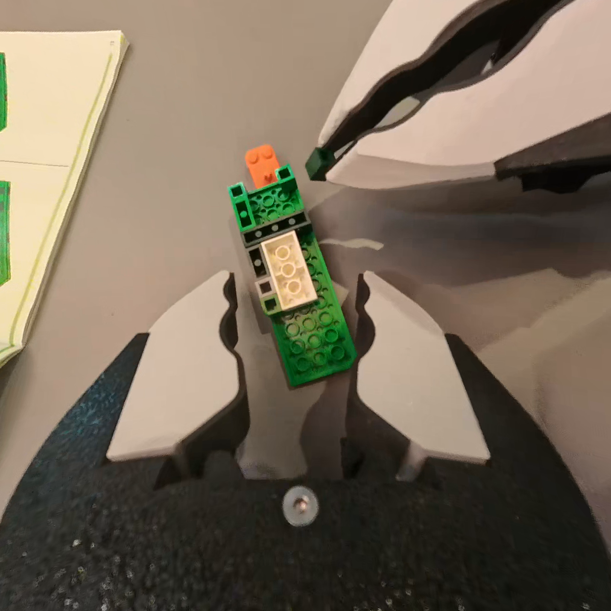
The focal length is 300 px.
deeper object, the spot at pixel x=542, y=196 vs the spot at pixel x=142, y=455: the spot at pixel x=542, y=196
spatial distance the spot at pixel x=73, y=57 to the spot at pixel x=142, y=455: 254 mm
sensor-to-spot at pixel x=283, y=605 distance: 41 mm
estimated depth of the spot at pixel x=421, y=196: 160 mm
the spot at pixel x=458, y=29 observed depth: 82 mm
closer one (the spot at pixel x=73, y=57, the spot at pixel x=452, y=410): the spot at pixel x=452, y=410
